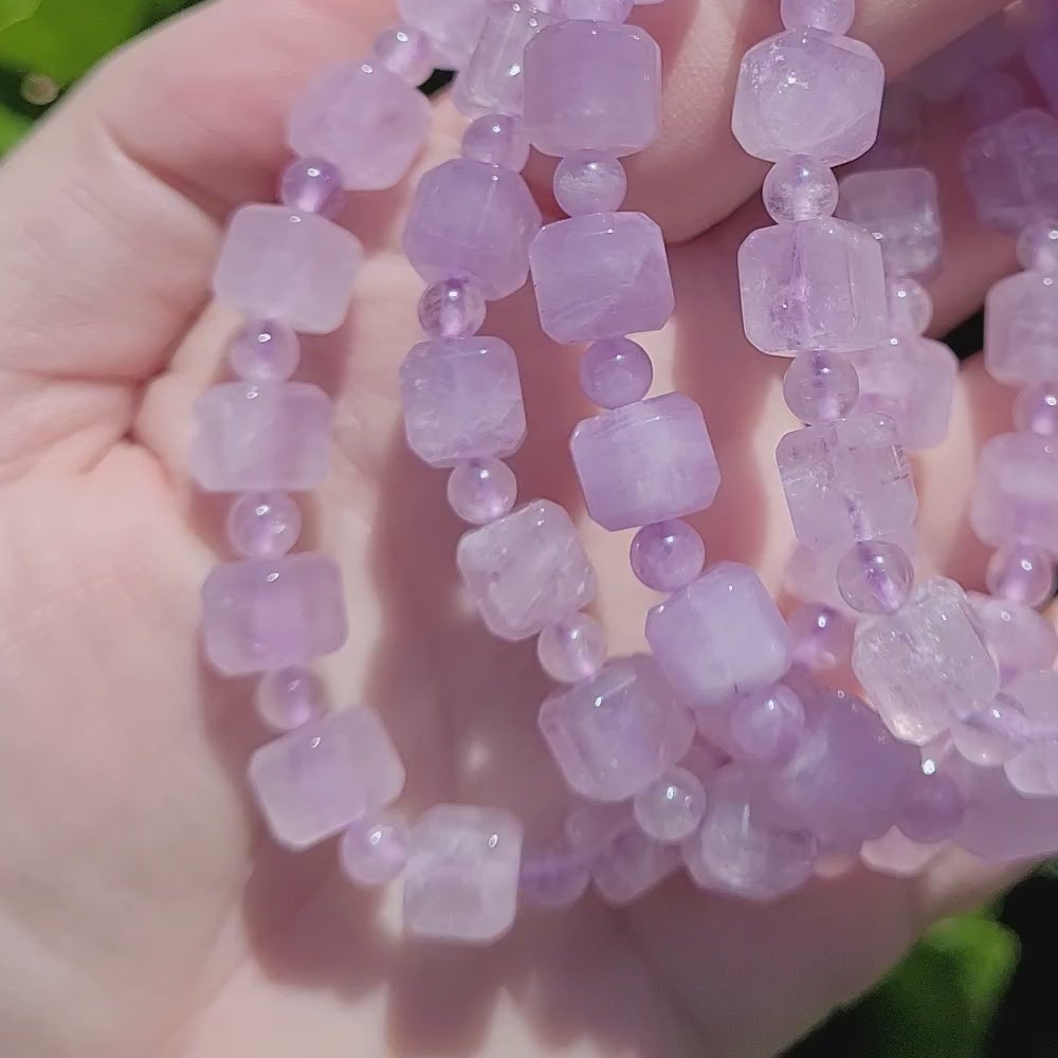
**Question:** The cube-shaped bead near (925, 662): how wide?
**Answer:** 0.9 cm

